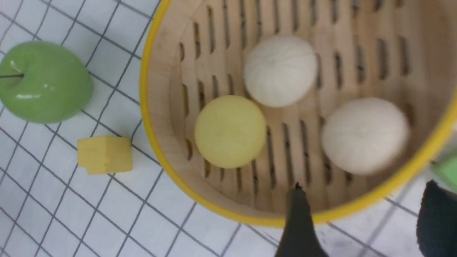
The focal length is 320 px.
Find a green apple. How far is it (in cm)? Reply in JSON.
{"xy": [45, 96], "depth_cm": 31.0}
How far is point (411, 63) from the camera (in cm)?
22.5
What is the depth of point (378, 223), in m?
0.252
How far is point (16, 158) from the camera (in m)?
0.420
